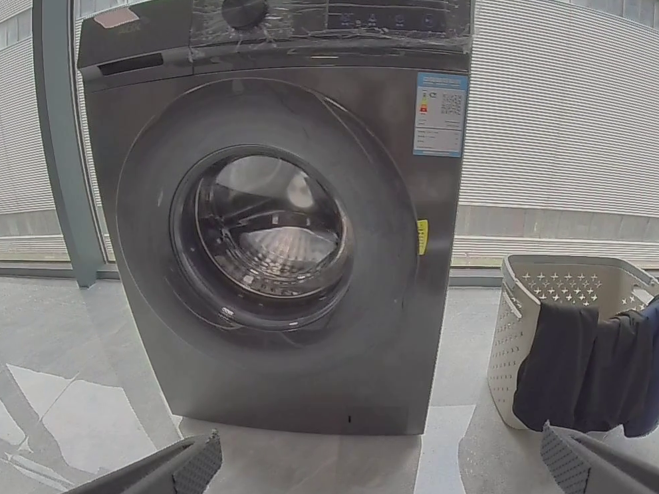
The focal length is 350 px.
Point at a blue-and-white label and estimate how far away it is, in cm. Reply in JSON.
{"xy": [443, 92], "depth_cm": 42.0}
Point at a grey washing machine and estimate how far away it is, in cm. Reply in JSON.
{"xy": [278, 127], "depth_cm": 44.5}
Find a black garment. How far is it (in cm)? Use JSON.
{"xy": [584, 371], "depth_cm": 58.1}
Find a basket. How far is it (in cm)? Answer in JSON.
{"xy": [607, 283], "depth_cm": 80.8}
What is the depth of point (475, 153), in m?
1.222
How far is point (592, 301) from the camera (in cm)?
83.8
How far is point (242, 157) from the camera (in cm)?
47.3
